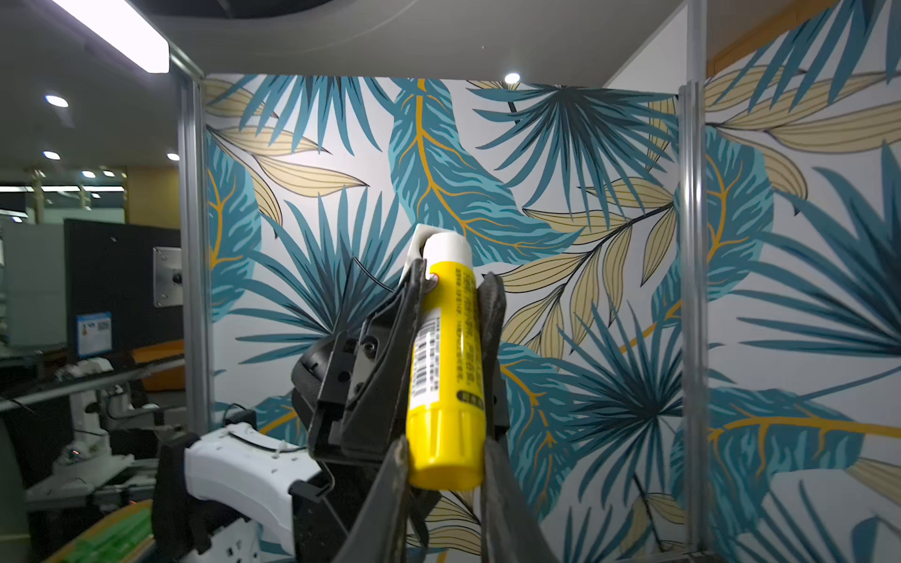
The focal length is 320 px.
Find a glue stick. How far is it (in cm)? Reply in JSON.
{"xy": [446, 415], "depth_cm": 8.8}
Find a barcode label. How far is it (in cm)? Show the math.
Pixel: (427, 345)
Opposite edges: (424, 404), (430, 311)
Size in pixels = sqrt((430 - 424)**2 + (404 - 311)**2) = 93 px
Physical size ~ 3.0 cm
Depth = focal length * physical size / size in pixels = 320 * 3.0 / 93 = 10.3 cm
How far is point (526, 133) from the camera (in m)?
0.64
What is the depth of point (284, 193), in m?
0.60
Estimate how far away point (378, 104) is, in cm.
60.9
